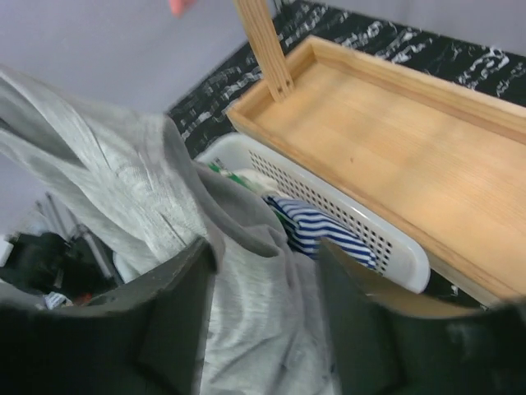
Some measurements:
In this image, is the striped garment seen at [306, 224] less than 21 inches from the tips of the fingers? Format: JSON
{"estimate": true}
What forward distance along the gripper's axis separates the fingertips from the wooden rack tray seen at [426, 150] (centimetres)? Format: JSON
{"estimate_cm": 29}
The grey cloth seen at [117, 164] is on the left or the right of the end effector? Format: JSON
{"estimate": "left"}
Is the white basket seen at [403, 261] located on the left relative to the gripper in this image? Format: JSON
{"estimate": false}
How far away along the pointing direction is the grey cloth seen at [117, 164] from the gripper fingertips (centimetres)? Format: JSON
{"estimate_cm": 2}
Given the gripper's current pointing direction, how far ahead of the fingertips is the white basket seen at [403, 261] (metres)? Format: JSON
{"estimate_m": 0.09}
